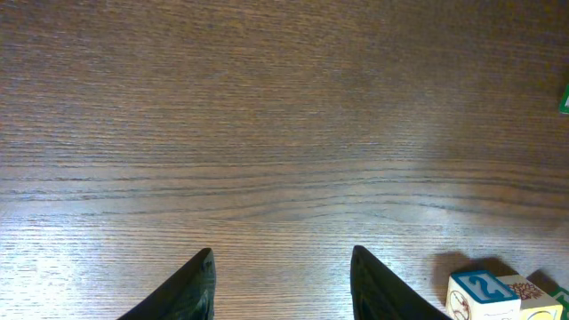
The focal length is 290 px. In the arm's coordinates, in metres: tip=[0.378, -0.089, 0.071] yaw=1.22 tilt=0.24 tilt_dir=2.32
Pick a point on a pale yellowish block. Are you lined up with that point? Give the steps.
Pale yellowish block: pixel (538, 306)
Spot straight below the gripper: (268, 185)
Gap right in the picture: about 0.179 m
Gap up in the picture: about -0.081 m
Picture right, in the arm's axes = (cos(yaw), sin(yaw)) = (cos(1.22), sin(1.22)) = (0.344, 0.939)
Picture up, in the arm's axes = (-sin(yaw), cos(yaw)) = (-0.939, 0.344)
Move = gap right * picture right + gap up * picture up = 0.179 * (0.344, 0.939) + (-0.081) * (-0.939, 0.344) = (0.138, 0.140) m
New position = tip + move = (0.378, -0.089) + (0.138, 0.140) = (0.516, 0.051) m
Length of the move = sqrt(0.138^2 + 0.140^2) = 0.197 m
Lined up (within 0.02 m)? 0.197 >= 0.02, so no
